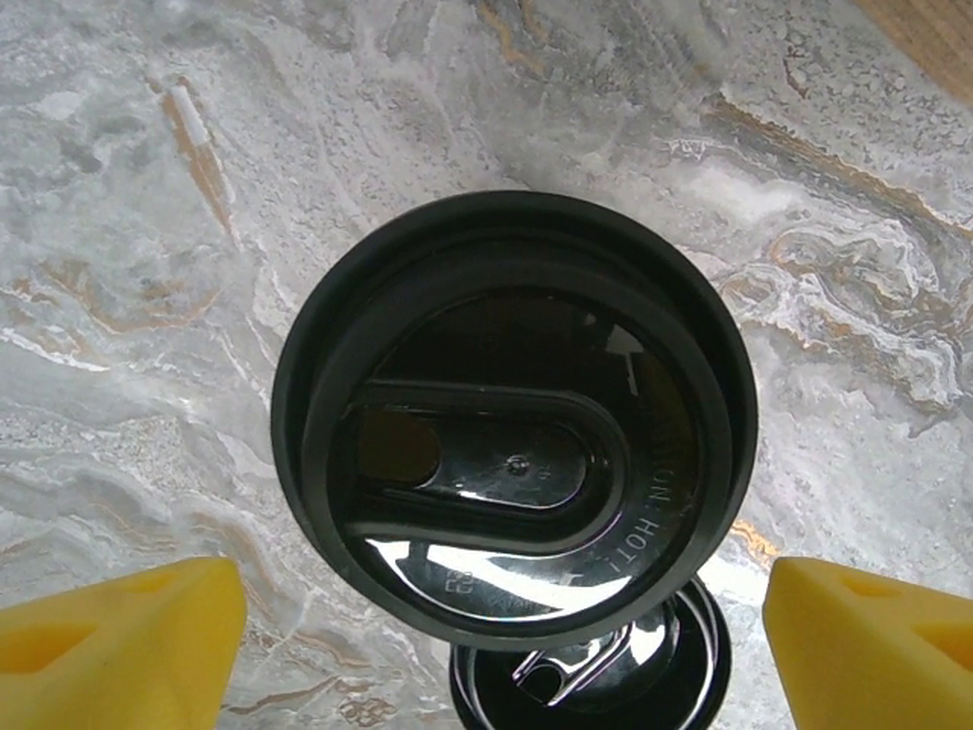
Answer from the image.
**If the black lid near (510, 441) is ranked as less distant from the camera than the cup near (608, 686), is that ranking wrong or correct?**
Correct

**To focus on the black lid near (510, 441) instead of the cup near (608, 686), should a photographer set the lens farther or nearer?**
Nearer

